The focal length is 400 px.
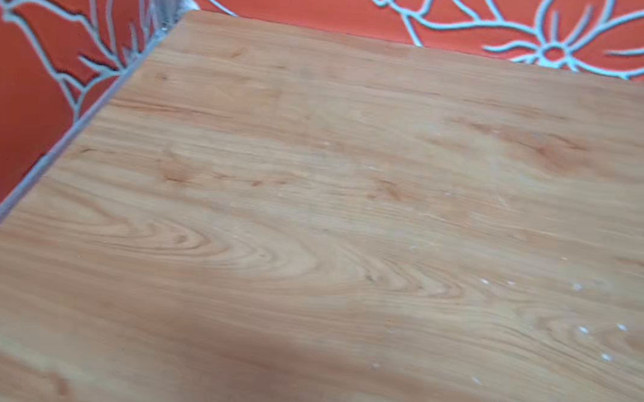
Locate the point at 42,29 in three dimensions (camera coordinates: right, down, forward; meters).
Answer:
(-0.269, -0.155, 0.360)

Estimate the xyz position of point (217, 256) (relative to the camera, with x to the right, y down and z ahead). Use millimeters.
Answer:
(-78, 38, 292)

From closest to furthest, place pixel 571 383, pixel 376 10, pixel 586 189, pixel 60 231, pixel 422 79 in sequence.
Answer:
pixel 571 383
pixel 60 231
pixel 586 189
pixel 422 79
pixel 376 10

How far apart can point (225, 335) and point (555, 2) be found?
0.501m

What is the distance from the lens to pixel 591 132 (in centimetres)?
43.2

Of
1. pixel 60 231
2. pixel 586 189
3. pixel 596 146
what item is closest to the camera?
pixel 60 231

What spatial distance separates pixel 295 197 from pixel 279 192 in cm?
1.4

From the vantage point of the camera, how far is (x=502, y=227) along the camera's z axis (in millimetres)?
339

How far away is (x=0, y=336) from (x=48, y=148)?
0.221 meters

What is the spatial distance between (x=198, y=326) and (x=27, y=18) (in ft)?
1.021

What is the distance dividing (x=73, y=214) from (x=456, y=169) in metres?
0.327

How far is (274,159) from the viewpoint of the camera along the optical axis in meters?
0.363

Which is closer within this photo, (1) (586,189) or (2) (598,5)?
(1) (586,189)

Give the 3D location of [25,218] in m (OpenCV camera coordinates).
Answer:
(-0.233, 0.013, 0.292)

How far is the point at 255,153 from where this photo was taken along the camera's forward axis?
1.204 feet

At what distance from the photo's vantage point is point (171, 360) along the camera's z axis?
240 millimetres

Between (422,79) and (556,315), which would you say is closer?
(556,315)

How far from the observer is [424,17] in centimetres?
52.7

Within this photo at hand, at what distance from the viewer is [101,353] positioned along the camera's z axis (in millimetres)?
237

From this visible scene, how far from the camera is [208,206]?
1.053ft

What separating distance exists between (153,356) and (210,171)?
0.155 m

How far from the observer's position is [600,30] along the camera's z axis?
0.508 meters

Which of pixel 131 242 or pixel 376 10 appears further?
pixel 376 10
